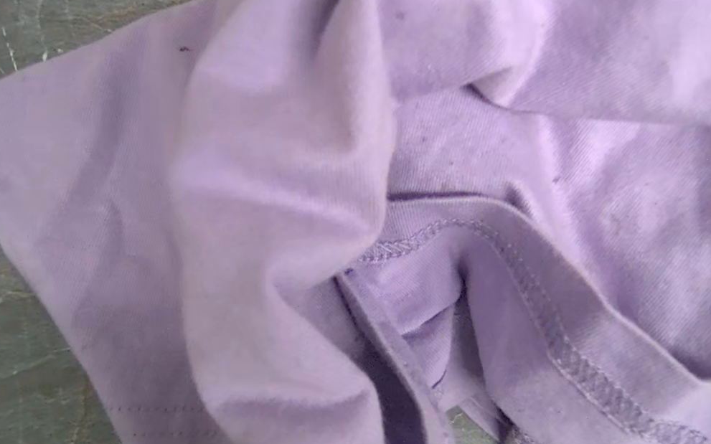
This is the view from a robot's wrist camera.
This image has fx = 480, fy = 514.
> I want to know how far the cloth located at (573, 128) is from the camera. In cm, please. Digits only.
11.6
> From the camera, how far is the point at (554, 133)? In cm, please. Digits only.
11.5
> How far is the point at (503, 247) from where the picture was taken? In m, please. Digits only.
0.116
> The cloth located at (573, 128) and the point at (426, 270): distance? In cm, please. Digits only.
4.9
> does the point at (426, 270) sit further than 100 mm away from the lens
Yes
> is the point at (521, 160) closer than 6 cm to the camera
No
